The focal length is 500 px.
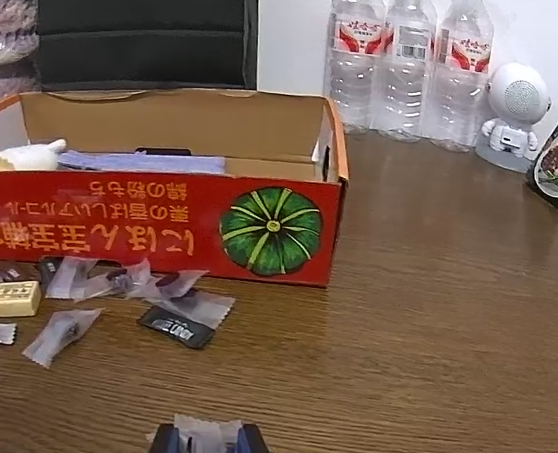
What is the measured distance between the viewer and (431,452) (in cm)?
20.5

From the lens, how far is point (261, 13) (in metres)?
0.617

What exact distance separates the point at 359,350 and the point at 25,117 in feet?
1.419

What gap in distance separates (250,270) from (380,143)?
1.162ft

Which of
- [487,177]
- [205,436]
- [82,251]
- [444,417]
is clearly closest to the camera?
[205,436]

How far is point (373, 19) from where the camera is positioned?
563 millimetres

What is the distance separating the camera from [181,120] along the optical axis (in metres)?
0.492

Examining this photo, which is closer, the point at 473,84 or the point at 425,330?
the point at 425,330

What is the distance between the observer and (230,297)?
0.920 feet

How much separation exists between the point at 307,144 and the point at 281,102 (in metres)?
0.049

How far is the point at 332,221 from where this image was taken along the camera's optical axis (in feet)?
0.941

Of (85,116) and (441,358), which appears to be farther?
(85,116)

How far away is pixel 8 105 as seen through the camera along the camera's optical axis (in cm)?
46.1

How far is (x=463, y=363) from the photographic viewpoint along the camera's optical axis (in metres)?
0.261

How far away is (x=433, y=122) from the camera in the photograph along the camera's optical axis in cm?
63.3

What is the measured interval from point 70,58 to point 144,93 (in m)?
0.151

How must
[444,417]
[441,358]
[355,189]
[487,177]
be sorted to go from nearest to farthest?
[444,417] < [441,358] < [355,189] < [487,177]

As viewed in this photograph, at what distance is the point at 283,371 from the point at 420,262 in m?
0.156

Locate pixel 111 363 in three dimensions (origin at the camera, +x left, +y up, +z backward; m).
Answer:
(0.084, -0.068, -0.238)

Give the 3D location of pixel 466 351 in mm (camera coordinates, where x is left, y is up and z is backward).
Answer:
(-110, -67, -271)

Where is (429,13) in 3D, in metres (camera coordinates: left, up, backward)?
(-0.191, 0.268, -0.570)

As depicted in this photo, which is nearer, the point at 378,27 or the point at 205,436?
the point at 205,436

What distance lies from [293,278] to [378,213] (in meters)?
0.143
